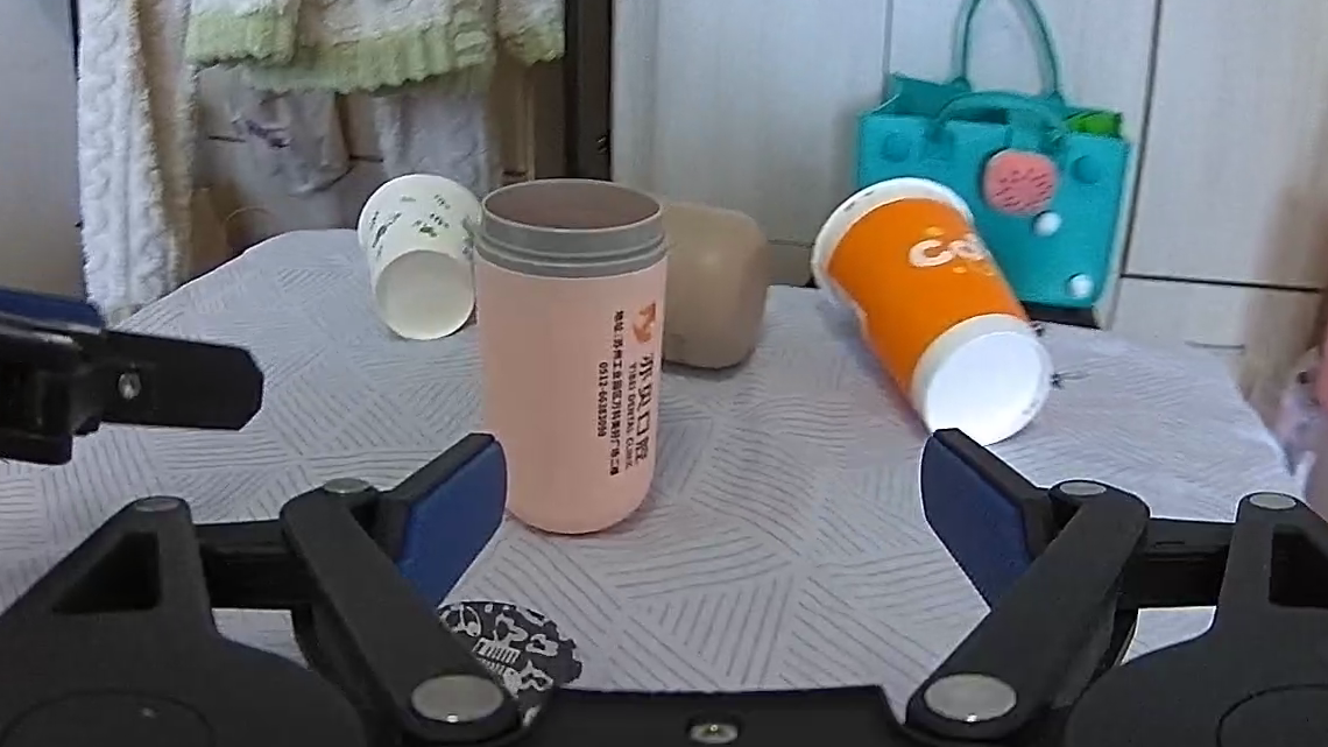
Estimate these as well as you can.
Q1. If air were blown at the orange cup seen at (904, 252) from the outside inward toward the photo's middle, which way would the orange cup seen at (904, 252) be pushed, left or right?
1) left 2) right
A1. 1

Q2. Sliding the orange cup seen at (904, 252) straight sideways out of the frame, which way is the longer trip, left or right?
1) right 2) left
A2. 2

